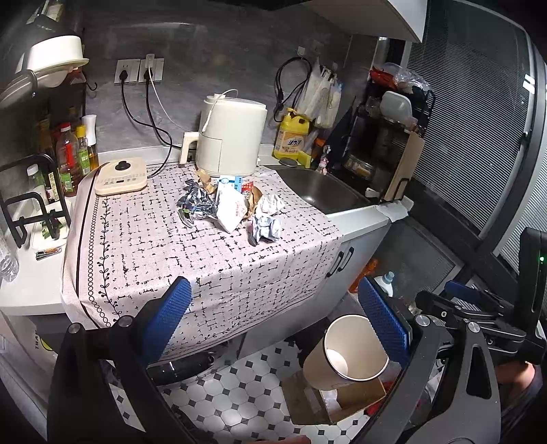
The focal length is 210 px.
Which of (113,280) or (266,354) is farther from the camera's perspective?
(266,354)

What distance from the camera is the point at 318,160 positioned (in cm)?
99.5

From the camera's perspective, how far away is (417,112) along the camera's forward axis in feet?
2.168

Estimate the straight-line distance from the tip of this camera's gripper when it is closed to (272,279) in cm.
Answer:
36.2

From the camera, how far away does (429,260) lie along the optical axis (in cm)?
80.6

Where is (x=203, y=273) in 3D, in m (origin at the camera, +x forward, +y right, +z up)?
(0.356, -0.126, -0.098)

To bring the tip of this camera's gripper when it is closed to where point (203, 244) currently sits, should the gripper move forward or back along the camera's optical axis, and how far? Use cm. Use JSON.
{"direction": "forward", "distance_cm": 28.7}

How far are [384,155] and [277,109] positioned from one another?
59.0cm

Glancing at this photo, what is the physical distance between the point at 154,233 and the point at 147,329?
1.280 ft

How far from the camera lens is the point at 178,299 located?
0.102 metres

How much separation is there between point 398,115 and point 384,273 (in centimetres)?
81.4

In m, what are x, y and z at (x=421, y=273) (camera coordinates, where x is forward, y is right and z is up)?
(0.847, 0.753, -0.278)

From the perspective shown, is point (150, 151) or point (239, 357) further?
point (239, 357)

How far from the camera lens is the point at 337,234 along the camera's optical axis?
0.554 metres

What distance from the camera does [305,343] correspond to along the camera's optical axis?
3.690 feet

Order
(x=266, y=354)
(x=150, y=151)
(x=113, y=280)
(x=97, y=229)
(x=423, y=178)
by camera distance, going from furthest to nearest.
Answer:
(x=266, y=354), (x=423, y=178), (x=150, y=151), (x=97, y=229), (x=113, y=280)

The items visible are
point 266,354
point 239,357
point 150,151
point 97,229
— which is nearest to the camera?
point 97,229

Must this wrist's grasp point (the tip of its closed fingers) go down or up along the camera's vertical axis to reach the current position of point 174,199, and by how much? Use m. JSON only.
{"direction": "up", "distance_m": 0.086}

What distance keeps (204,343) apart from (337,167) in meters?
0.902

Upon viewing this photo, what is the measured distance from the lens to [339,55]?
0.807 m

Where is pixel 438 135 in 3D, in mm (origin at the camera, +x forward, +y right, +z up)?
(694, 767, 387)

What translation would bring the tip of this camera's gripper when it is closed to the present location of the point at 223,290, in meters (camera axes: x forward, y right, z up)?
(0.270, -0.100, -0.110)

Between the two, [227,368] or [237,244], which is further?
[227,368]

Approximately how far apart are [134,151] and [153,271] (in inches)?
21.45

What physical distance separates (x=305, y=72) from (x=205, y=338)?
3.561 ft

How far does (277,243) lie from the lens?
0.471 meters

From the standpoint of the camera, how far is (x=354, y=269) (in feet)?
2.941
